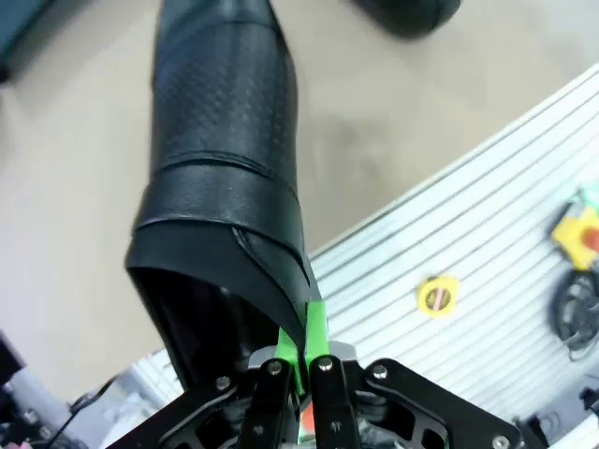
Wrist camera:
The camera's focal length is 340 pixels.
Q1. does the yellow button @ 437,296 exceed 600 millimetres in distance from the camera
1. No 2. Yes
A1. 1.

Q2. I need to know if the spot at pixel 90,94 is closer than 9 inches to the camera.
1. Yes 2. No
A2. 2.

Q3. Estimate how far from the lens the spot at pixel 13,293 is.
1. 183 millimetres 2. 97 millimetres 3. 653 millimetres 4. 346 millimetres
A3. 4.

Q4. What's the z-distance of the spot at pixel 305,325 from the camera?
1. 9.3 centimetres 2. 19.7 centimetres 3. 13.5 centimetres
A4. 3.

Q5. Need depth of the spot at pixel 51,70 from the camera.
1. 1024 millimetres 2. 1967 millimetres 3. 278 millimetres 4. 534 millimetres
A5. 3.

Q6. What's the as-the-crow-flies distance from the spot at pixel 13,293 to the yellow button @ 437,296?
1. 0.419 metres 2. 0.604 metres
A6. 2.

